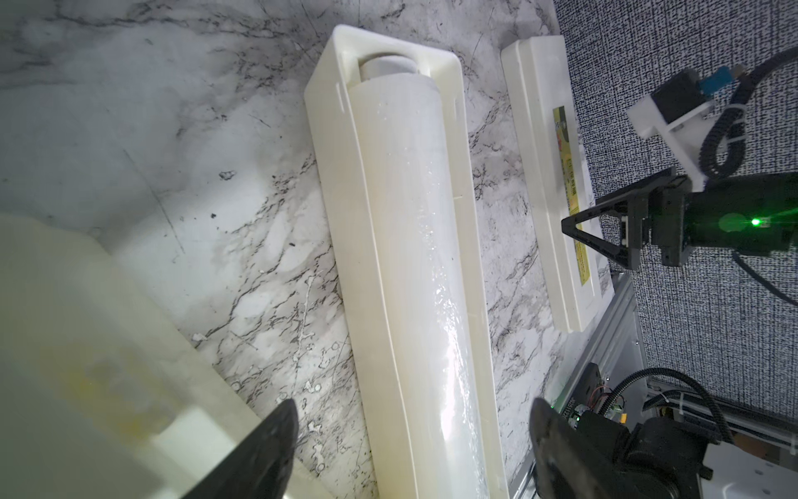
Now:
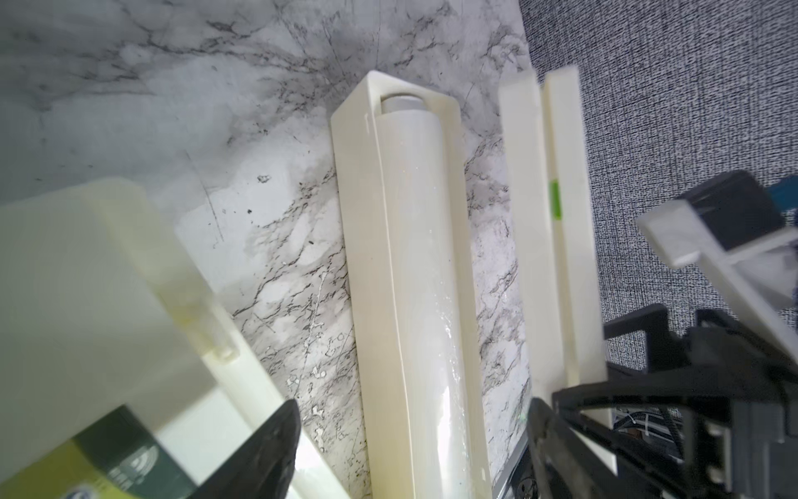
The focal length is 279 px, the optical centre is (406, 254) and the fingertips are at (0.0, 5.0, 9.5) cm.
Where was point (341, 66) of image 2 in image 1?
[314, 25]
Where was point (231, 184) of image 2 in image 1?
[187, 185]
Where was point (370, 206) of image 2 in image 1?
[352, 201]
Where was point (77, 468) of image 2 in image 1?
out of view
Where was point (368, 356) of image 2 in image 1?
[367, 364]
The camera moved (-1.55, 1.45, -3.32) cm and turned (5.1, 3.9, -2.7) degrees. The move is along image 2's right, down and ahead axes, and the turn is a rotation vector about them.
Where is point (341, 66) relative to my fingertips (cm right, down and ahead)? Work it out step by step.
In image 1: (314, 25)
Lens distortion: small
Without the rotation = (314, 25) rotated by (-5.1, -3.9, 2.7) degrees = (309, 55)
Parallax in x = 309 − 341 = -32 px
Pixels from centre = 309 − 406 = -97 px
Depth = (focal length × move right − pixels from centre × move ahead) ÷ parallax = (279 × (-1.55) − (-97) × (-3.32)) ÷ (-32) = (-432.45 − 322.04) ÷ (-32) = -754.49 ÷ (-32) = 23.6 cm
Right of the camera ≈ -5.5 cm
Down from the camera ≈ -14.9 cm
From the fingertips = (right, down, depth) − fingertips = (-5.5, -14.9, 23.6) − (0.0, 5.0, 9.5) = (-5.5, -19.9, 14.1) cm
Between the fingers? no
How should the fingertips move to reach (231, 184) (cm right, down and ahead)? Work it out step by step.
In image 1: (187, 185)
Lens distortion: small
Without the rotation = (187, 185) rotated by (-5.1, -3.9, 2.7) degrees = (163, 197)
Parallax in x = 163 − 231 = -68 px
Pixels from centre = 163 − 406 = -243 px
Depth = (focal length × move right − pixels from centre × move ahead) ÷ parallax = (279 × (-1.55) − (-243) × (-3.32)) ÷ (-68) = (-432.45 − 806.76) ÷ (-68) = -1239.21 ÷ (-68) = 18.2 cm
Right of the camera ≈ -11.5 cm
Down from the camera ≈ -4.3 cm
From the fingertips = (right, down, depth) − fingertips = (-11.5, -4.3, 18.2) − (0.0, 5.0, 9.5) = (-11.5, -9.3, 8.7) cm
Between the fingers? no
